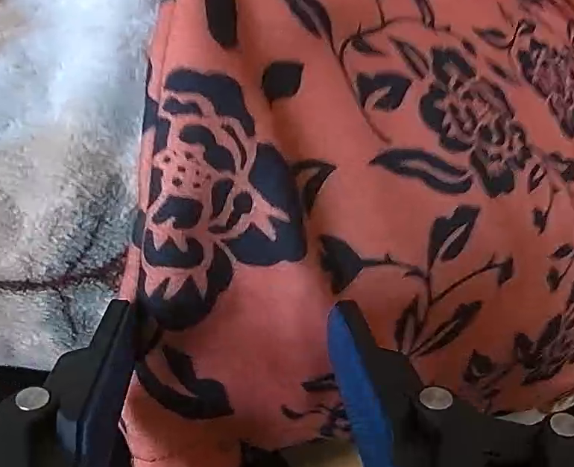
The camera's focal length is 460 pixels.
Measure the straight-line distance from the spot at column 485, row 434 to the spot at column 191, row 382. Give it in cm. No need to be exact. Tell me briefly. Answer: Around 8 centimetres.
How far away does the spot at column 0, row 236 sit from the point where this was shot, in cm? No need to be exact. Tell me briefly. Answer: About 11 centimetres from the camera.
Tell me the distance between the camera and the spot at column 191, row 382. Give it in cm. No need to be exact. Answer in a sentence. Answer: I'd say 13 centimetres.
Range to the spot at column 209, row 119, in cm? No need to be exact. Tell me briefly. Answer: Approximately 11 centimetres.
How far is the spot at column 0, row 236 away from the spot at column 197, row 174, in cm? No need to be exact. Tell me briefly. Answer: Best guess: 6 centimetres.
